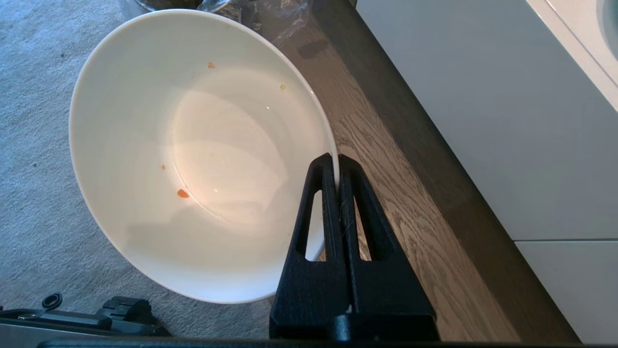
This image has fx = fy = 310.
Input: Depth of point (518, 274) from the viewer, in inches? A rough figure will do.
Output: 27
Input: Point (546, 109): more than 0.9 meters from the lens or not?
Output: nope
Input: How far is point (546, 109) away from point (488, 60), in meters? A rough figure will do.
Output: 0.10
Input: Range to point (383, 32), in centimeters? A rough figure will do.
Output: 64
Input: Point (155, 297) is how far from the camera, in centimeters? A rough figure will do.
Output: 65
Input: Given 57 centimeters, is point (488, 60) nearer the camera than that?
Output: yep
